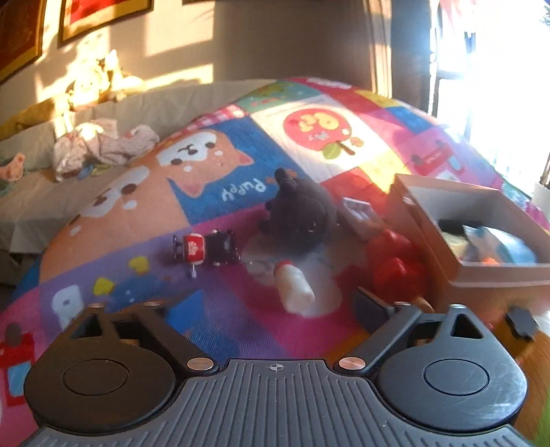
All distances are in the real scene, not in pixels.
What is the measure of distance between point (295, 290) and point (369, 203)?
0.728 ft

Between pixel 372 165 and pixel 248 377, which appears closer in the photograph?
pixel 248 377

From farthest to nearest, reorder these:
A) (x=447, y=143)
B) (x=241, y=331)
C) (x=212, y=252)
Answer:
(x=447, y=143), (x=212, y=252), (x=241, y=331)

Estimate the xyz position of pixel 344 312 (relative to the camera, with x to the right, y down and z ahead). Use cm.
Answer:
(5.8, 7.2, 20.3)

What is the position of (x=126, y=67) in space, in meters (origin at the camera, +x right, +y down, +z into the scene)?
(-0.845, -0.894, 1.060)

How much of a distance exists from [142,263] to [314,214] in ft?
0.581

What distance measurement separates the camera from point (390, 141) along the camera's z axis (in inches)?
18.00

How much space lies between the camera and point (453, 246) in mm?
234

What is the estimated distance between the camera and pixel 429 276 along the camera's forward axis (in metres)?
0.180

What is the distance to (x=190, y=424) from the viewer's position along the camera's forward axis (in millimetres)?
39

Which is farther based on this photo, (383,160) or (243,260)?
(383,160)

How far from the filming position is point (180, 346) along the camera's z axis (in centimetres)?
6.8

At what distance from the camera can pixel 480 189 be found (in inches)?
11.49

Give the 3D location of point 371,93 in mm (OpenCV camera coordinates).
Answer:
(248, -345, 574)

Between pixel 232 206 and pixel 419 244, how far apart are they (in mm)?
216

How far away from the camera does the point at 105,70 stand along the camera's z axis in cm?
100.1

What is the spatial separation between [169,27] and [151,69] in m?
0.263

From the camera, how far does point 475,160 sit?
19.04 inches

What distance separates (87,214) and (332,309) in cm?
30.3

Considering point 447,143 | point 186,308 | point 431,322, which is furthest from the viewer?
point 447,143

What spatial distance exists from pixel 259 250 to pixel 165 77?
1.329m

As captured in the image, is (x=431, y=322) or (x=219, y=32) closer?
(x=431, y=322)

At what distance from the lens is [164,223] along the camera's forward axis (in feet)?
0.885
